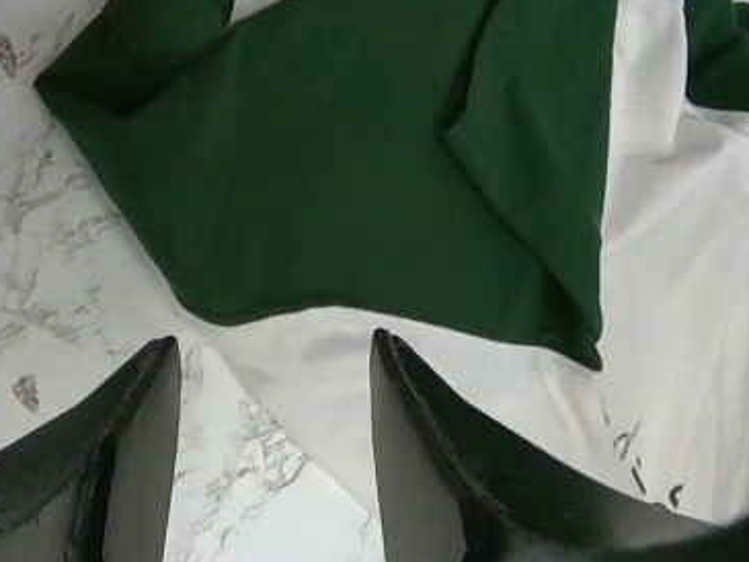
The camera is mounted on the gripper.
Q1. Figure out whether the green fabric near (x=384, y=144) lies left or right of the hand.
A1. right

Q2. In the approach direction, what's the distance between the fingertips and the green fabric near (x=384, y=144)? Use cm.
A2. 12.7

